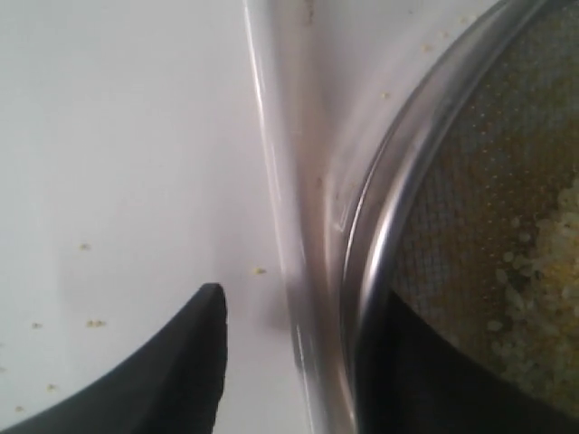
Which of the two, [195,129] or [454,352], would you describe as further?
[195,129]

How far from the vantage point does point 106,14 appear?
119mm

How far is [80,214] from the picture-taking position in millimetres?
125

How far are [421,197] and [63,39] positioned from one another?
0.105m

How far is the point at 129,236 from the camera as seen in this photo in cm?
12.8

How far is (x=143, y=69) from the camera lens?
0.401 feet

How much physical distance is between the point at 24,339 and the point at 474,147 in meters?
0.138

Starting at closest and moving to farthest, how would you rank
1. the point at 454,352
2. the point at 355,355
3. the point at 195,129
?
the point at 454,352
the point at 355,355
the point at 195,129

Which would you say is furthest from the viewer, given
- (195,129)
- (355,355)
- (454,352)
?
(195,129)

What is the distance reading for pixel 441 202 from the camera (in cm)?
13.0

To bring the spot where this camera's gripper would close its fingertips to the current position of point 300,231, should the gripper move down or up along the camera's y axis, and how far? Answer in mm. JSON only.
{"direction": "up", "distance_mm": 22}

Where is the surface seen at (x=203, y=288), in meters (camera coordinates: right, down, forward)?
(-0.021, 0.023, 0.111)

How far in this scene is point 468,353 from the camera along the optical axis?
0.134m

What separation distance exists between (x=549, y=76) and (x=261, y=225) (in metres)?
0.091

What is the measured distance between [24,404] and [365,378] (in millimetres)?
99

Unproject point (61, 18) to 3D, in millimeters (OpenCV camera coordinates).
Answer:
(-60, -47, 118)

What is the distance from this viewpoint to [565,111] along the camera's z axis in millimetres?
130

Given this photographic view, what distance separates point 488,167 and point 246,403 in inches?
4.01

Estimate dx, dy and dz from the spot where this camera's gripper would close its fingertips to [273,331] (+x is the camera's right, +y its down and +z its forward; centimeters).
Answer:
(-0.6, 1.0, 1.8)

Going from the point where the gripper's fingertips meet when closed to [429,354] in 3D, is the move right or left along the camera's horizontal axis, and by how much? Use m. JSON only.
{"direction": "right", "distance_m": 0.024}

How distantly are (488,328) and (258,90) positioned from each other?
0.320 feet

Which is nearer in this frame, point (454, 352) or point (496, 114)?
point (454, 352)

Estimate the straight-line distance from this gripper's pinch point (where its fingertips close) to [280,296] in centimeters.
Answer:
1.7

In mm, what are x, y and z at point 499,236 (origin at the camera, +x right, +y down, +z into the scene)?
(62, 12, 132)

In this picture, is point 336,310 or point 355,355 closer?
point 355,355

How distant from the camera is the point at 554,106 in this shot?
12.9 cm

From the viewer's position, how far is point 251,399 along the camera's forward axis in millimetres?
139
